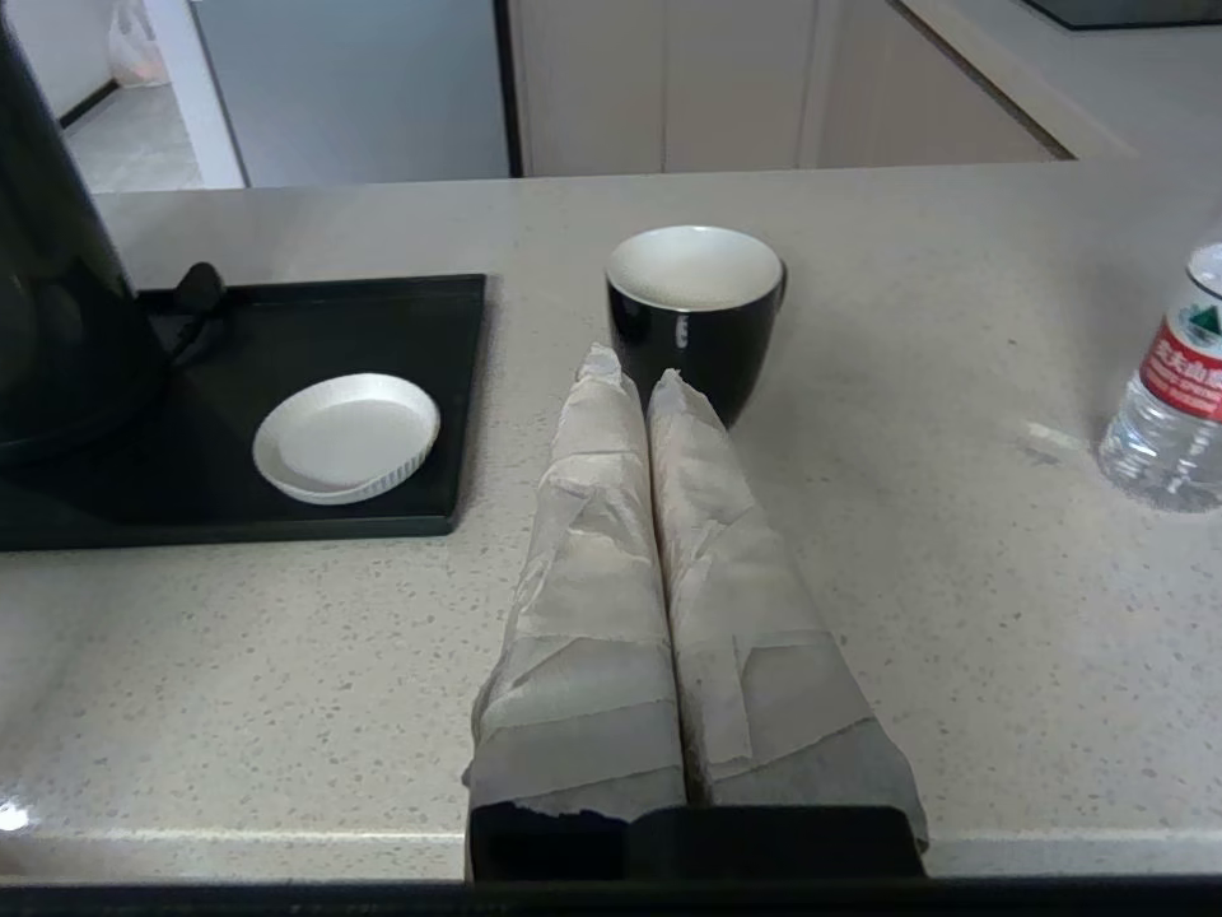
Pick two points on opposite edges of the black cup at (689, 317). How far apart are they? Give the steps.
Physical size ≈ 8.1 cm
Edges: (609, 297), (769, 337)
Apparent size = √((769 - 609)² + (337 - 297)²) = 165 px
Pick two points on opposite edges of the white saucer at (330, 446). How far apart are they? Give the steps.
Physical size ≈ 10.0 cm
Edges: (261, 474), (434, 404)
Apparent size = √((434 - 261)² + (474 - 404)²) = 187 px
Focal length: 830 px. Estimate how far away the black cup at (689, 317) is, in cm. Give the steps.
Distance from the camera = focal length × physical size / apparent size = 830 × 8.1 / 165 = 40.7 cm
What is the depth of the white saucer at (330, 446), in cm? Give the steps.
Distance from the camera = focal length × physical size / apparent size = 830 × 10.0 / 187 = 44.4 cm
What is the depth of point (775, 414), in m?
0.47
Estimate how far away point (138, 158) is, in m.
3.54
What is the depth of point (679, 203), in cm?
68.6
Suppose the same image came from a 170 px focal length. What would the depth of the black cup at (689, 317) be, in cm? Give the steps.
Distance from the camera = focal length × physical size / apparent size = 170 × 8.1 / 165 = 8.3 cm
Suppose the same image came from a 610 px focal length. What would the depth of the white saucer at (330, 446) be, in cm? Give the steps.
Distance from the camera = focal length × physical size / apparent size = 610 × 10.0 / 187 = 32.6 cm
